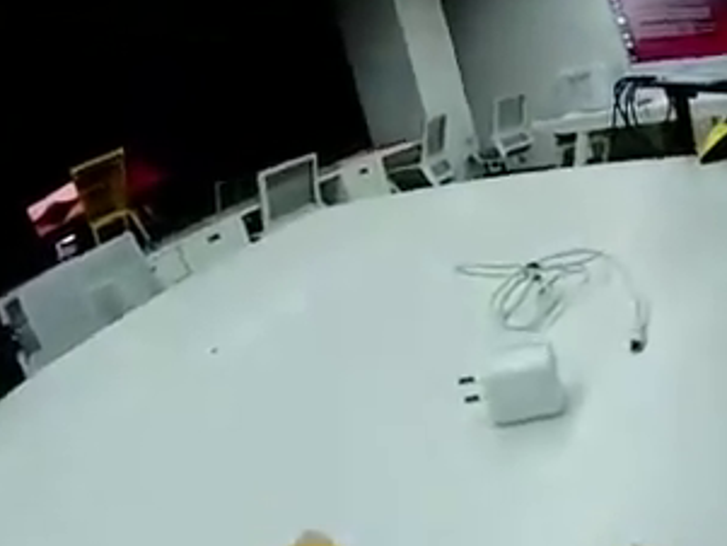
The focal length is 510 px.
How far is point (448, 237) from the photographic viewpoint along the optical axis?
2.257 feet

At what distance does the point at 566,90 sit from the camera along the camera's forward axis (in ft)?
7.58

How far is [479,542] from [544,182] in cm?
74.9

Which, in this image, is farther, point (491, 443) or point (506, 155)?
point (506, 155)

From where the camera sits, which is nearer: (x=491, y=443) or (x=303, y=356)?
(x=491, y=443)

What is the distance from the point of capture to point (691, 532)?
149 millimetres

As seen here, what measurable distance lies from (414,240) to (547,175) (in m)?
0.34

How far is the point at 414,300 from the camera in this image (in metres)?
0.51

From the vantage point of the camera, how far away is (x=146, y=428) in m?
0.44

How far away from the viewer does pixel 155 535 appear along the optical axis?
0.917 ft

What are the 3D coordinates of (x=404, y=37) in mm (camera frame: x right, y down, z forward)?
(263, -1947, 3897)

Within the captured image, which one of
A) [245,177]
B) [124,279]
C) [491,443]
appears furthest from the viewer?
[245,177]

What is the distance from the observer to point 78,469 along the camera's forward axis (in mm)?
407

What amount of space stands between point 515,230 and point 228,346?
1.246 feet

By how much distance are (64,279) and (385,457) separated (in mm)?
1431

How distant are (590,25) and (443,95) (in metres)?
1.52

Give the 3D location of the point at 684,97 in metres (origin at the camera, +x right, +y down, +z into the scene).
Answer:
(0.641, -0.382, 0.857)

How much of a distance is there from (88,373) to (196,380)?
0.34 meters

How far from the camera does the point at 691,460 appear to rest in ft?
0.60

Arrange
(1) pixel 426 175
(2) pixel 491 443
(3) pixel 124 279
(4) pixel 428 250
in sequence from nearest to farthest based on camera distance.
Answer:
(2) pixel 491 443
(4) pixel 428 250
(3) pixel 124 279
(1) pixel 426 175

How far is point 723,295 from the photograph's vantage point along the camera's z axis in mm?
298

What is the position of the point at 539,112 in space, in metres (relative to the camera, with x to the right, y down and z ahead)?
(1.648, -1.591, 4.565)

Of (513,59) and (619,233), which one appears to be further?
(513,59)
